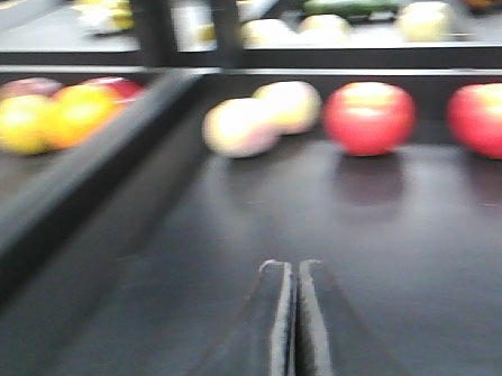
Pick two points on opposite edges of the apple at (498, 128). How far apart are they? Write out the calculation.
Actual size ≈ 9.3 cm
Edges: (498, 83), (498, 158)
Size in pixels = 158 − 83 = 75 px
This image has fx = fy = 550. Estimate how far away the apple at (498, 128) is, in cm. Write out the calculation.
Distance = focal length × actual size ÷ size in pixels = 550 × 9.3 ÷ 75 = 68.2 cm
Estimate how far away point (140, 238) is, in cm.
58.8
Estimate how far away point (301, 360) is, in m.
0.104
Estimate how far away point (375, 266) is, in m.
0.527
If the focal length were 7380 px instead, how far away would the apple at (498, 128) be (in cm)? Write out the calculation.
Distance = focal length × actual size ÷ size in pixels = 7380 × 9.3 ÷ 75 = 915.1 cm
